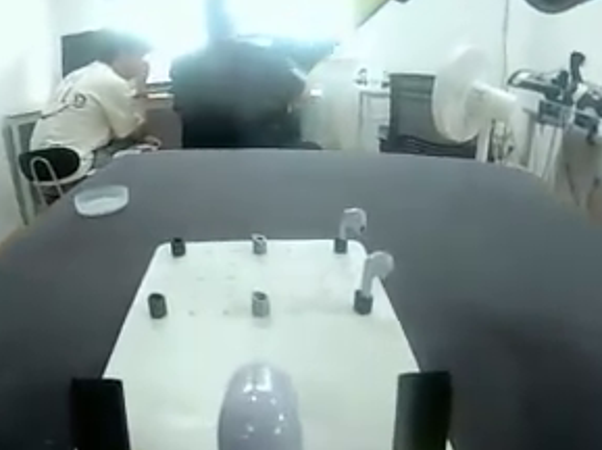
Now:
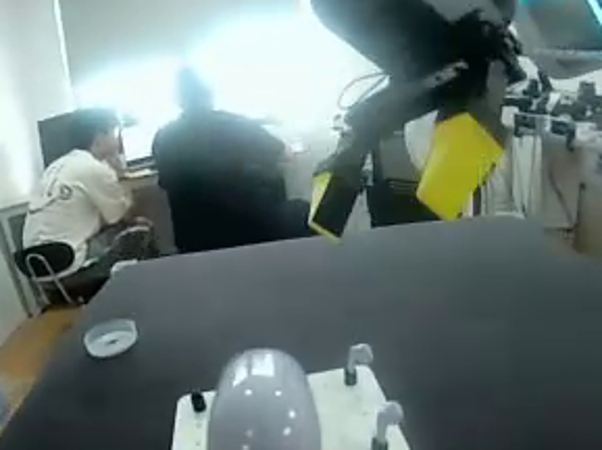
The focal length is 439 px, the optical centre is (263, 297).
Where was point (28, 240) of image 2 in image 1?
[35, 144]
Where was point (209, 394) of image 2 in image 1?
[190, 247]
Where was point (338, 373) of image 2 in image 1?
[328, 243]
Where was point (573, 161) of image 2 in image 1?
[592, 156]
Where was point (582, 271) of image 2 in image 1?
[589, 226]
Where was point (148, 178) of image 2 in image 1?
[165, 100]
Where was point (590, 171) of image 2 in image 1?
out of view
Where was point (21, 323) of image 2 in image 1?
[17, 229]
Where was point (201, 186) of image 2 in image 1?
[214, 110]
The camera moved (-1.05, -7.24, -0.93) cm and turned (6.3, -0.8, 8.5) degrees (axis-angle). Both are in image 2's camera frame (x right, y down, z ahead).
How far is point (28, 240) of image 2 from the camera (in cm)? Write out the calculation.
Match in image 1: (35, 144)
Lens distortion: too large to triangulate
Estimated depth ≈ 161.4 cm
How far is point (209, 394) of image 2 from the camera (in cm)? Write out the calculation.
Match in image 1: (190, 247)
Lens distortion: small
Without the rotation = (190, 247) rotated by (-6.3, 0.8, -8.5) degrees = (194, 306)
Parallax in y = 306 − 394 = -88 px
Pixels from centre = 306 − 297 = 9 px
Depth = (focal length × move down − pixels from centre × move ahead) / parallax = (439 × (-7.24) − 9 × (-0.93)) / (-88) = (-3178.36 − (-8.37)) / (-88) = -3169.99 / (-88) = 36.0 cm
